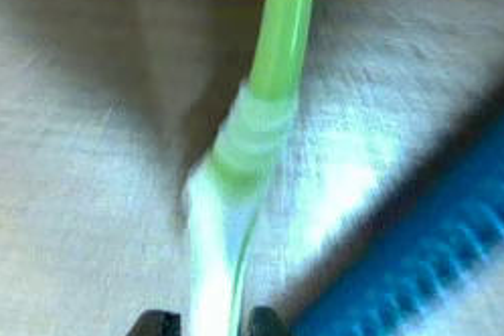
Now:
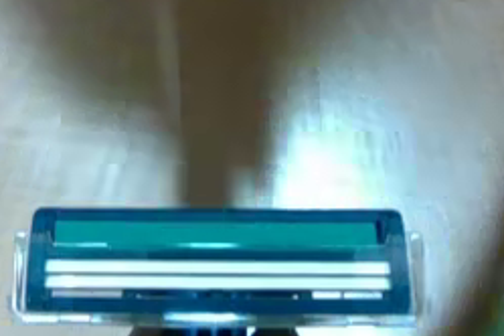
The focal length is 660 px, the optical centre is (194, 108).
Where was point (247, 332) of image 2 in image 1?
on the gripper
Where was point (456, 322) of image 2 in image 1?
out of view
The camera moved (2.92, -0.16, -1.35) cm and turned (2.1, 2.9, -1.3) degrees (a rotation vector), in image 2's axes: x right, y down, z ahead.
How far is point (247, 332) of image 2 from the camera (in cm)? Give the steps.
Same point in image 1: it moves with the camera, so can't triangulate
Depth by eye ≈ 8.1 cm
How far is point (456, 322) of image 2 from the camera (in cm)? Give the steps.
Same point in image 1: out of view, so can't triangulate
Depth by eye ≈ 12.8 cm
